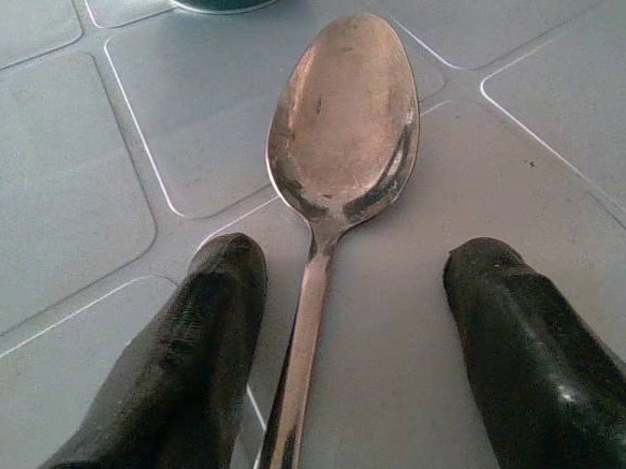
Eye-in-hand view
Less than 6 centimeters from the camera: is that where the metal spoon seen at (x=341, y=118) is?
Nope.
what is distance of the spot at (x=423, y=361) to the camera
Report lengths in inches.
3.8 inches.
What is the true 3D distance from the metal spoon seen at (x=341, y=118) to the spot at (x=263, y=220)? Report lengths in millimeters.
35 millimeters.
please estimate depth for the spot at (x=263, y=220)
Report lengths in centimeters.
11.4 centimeters.
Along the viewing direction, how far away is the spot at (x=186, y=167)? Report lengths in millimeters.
126 millimeters.
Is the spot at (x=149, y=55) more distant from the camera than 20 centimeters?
Nope.
